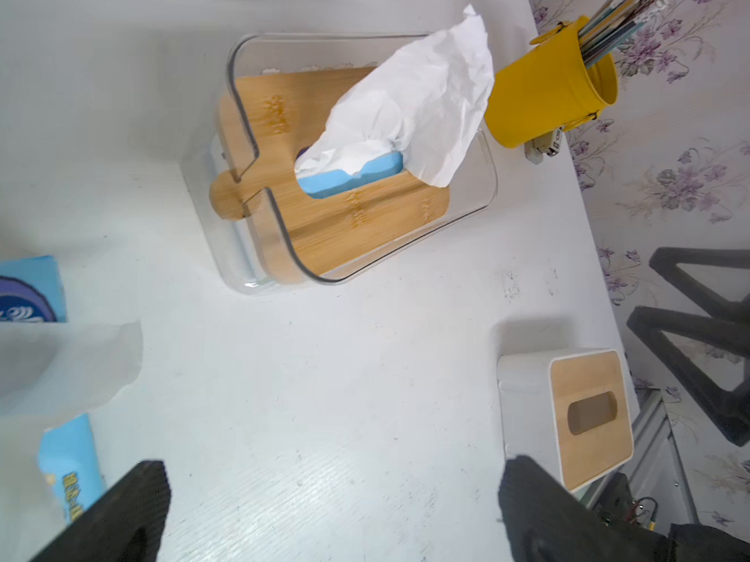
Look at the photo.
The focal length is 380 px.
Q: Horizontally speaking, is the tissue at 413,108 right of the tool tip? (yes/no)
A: Yes.
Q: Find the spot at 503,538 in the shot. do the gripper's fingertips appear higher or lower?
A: Higher.
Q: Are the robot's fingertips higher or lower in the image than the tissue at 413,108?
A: Lower.
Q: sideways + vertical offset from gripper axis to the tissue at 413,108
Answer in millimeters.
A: right 50 and up 61
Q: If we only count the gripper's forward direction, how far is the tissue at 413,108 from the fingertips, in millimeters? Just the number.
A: 198
